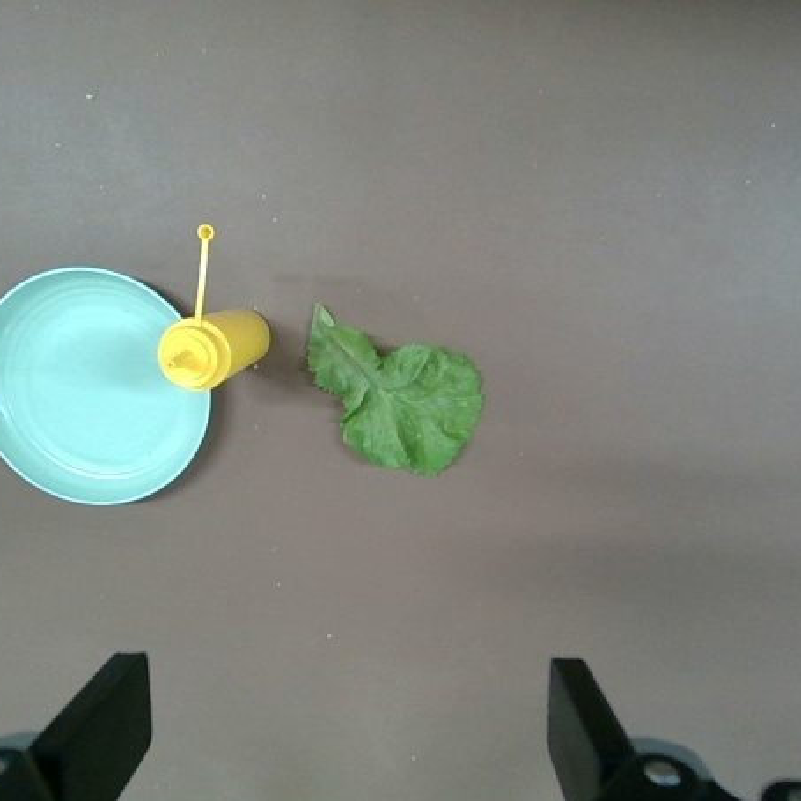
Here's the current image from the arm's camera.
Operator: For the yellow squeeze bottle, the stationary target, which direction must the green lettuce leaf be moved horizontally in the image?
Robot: Left.
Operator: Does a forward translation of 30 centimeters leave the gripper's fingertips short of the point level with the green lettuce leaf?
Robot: Yep.
